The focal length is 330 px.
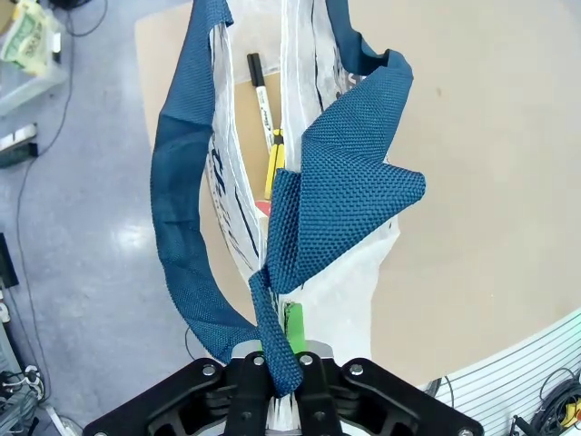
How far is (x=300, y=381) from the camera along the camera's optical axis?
0.315 feet

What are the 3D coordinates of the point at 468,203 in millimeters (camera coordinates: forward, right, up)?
(404, 235, 45)

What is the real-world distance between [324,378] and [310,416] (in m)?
0.02

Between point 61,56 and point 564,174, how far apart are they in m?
1.76

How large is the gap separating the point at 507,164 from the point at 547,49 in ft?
0.81

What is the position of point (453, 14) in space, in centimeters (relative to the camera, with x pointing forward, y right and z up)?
(36.0, 22.7, 32.2)

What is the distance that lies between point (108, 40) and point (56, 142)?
0.50 m

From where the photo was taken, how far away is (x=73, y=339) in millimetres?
1292

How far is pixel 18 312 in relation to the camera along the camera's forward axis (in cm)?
123.8

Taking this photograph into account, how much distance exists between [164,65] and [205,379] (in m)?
0.38

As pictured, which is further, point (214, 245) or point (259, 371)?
point (214, 245)

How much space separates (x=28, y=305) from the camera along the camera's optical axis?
1.24 meters

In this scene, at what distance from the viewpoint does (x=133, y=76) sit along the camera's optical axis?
1111mm

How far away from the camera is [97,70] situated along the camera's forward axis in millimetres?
1086

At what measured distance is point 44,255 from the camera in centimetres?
121.7

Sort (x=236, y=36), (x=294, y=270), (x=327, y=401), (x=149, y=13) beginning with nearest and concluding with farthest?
1. (x=327, y=401)
2. (x=294, y=270)
3. (x=236, y=36)
4. (x=149, y=13)

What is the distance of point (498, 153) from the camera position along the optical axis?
0.40 meters

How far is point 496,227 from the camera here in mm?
412

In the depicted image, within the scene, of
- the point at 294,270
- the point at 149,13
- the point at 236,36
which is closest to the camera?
the point at 294,270

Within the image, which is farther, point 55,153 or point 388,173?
point 55,153

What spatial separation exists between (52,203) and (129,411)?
1.53 meters

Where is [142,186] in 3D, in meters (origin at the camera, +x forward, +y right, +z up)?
(1.204, -0.616, 0.196)

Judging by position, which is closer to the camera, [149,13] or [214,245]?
[214,245]
